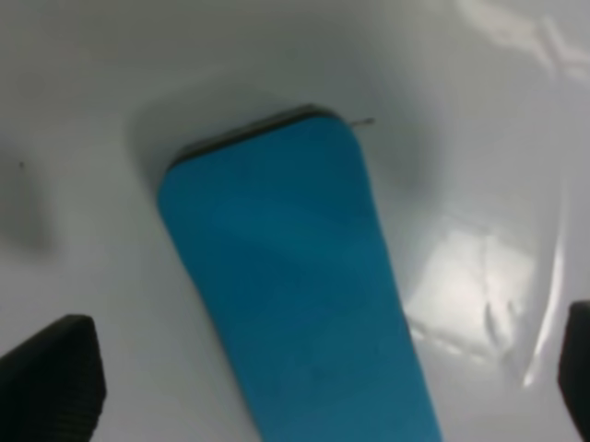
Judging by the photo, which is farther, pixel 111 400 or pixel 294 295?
pixel 294 295

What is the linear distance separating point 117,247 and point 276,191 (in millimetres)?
45

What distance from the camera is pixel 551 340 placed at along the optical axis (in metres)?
0.102

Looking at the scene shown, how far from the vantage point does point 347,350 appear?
152 mm

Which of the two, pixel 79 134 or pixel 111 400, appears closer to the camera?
pixel 111 400

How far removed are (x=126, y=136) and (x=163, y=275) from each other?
0.125 ft

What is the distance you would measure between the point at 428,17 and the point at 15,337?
0.134 meters

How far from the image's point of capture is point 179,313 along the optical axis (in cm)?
15.5

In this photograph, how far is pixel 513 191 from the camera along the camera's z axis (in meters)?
0.155

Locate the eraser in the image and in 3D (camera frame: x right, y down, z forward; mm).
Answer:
(295, 277), at (-1, 14, 143)

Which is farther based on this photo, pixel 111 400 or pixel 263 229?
pixel 263 229

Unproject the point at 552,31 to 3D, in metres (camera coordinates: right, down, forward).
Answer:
(0.063, -0.048, 0.141)

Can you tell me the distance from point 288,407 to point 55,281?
0.232ft

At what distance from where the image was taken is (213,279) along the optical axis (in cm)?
13.9

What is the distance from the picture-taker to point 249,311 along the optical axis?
14.4 cm

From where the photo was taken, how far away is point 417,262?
15.7 cm

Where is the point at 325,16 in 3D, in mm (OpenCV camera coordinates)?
(6, -50, 134)

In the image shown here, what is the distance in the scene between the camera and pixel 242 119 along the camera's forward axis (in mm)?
139
